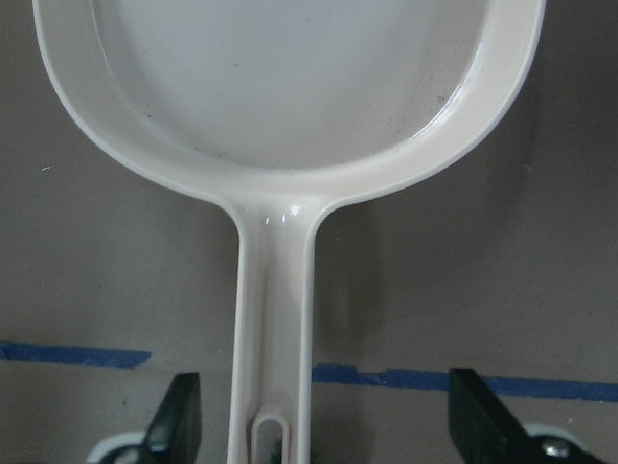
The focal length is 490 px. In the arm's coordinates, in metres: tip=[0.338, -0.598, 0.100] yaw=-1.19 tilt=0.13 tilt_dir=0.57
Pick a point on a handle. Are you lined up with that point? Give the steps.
Handle: pixel (270, 405)
Spot straight below the gripper: (313, 322)
Offset right in the image: about -0.019 m
Offset up in the image: about -0.014 m
Image right, in the arm's axes = (cos(yaw), sin(yaw)) = (cos(-1.19), sin(-1.19)) = (0.372, -0.928)
Image up, in the arm's axes = (-sin(yaw), cos(yaw)) = (0.928, 0.372)
Move = offset right * image right + offset up * image up = -0.019 * (0.372, -0.928) + (-0.014) * (0.928, 0.372) = (-0.020, 0.012) m
New position = tip + move = (0.338, -0.598) + (-0.020, 0.012) = (0.318, -0.586) m
Distance to move = sqrt((-0.020)^2 + 0.012^2) = 0.023 m
Lined up (within 0.02 m)? 0.023 >= 0.02, so no
